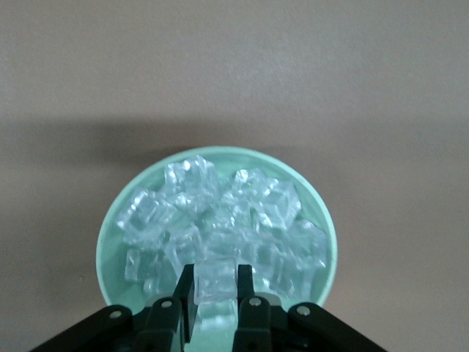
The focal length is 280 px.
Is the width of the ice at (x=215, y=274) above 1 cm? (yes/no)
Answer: yes
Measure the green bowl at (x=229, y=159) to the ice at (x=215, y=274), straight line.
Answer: 6.2 cm
